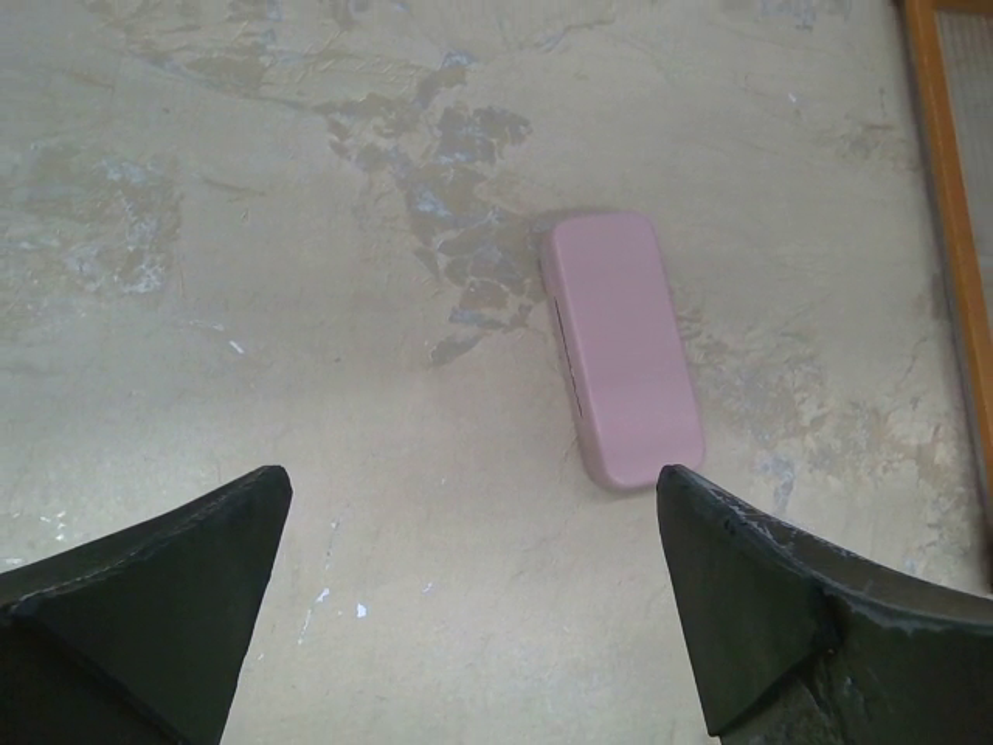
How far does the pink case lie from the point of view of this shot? ~35.0 cm
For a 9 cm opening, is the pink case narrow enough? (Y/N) Y
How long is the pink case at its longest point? ~16.2 cm
